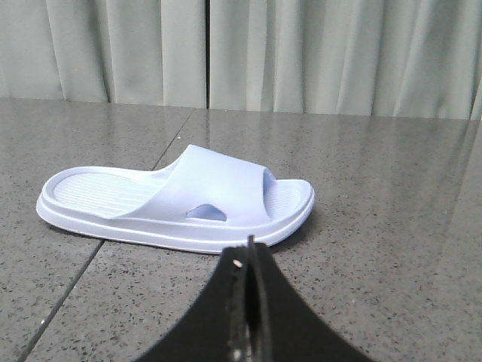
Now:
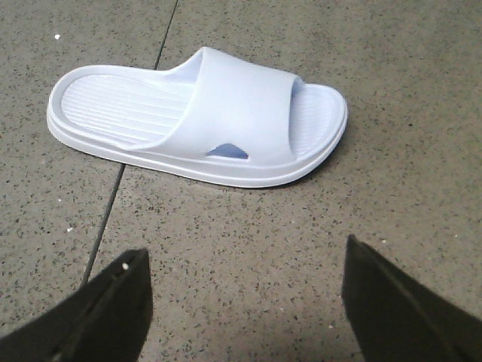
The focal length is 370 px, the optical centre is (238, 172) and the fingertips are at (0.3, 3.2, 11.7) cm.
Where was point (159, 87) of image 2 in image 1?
[146, 184]
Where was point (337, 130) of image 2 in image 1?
[307, 201]
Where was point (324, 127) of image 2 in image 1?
[295, 202]
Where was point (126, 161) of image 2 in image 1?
[106, 235]
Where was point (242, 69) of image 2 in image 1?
[221, 157]
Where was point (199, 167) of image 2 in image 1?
[178, 230]
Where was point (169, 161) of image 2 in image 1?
[149, 227]
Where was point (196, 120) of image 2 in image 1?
[178, 184]
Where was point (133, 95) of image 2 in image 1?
[122, 186]
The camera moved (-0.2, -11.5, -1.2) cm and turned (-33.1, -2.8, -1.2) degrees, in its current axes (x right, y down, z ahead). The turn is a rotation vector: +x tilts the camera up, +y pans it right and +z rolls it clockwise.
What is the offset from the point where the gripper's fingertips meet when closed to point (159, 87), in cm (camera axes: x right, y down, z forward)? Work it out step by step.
Same point in image 1: (146, 184)
Lens distortion: small
Without the rotation = (146, 184) rotated by (33.1, 2.8, 1.2) degrees = (154, -53)
Disparity in y = -53 - 87 = -140 px
Pixels from centre = -53 - 172 = -225 px
Depth = (focal length * move down - pixels from centre * move ahead) / disparity = (370 * (-11.5) - (-225) * (-1.2)) / (-140) = (-4255 - 270) / (-140) = -4525 / (-140) = 32.3 cm
Right of the camera = (x - centre x) * depth / focal length = (159 - 238) * 32.3 / 370 = -6.9 cm
Down from the camera = (y - centre y) * depth / focal length = (87 - 172) * 32.3 / 370 = -7.4 cm
From the fingertips = (right, down, depth) - fingertips = (-6.9, -7.4, 32.3) - (0.3, 3.2, 11.7) = (-7.2, -10.6, 20.6) cm
Is that point where the fingertips would close? no
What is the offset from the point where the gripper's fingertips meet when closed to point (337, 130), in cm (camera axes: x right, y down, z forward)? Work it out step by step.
Same point in image 1: (307, 201)
Lens distortion: small
Without the rotation = (307, 201) rotated by (33.1, 2.8, 1.2) degrees = (339, -29)
Disparity in y = -29 - 130 = -159 px
Pixels from centre = -29 - 172 = -201 px
Depth = (focal length * move down - pixels from centre * move ahead) / disparity = (370 * (-11.5) - (-201) * (-1.2)) / (-159) = (-4255 - 241.2) / (-159) = -4496.2 / (-159) = 28.3 cm
Right of the camera = (x - centre x) * depth / focal length = (337 - 238) * 28.3 / 370 = 7.6 cm
Down from the camera = (y - centre y) * depth / focal length = (130 - 172) * 28.3 / 370 = -3.2 cm
From the fingertips = (right, down, depth) - fingertips = (7.6, -3.2, 28.3) - (0.3, 3.2, 11.7) = (7.3, -6.4, 16.6) cm
Is that point where the fingertips would close? no
